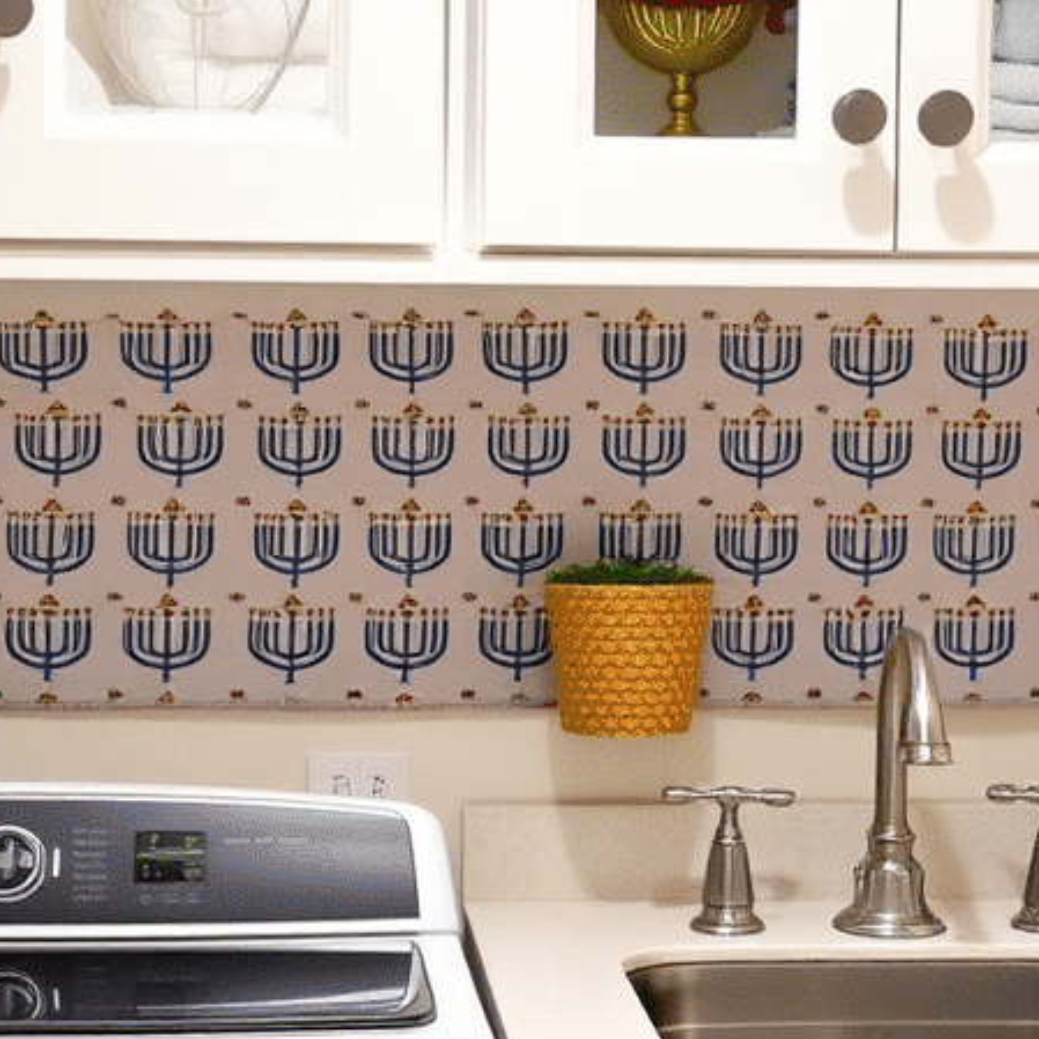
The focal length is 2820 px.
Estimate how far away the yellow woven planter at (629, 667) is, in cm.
239.1
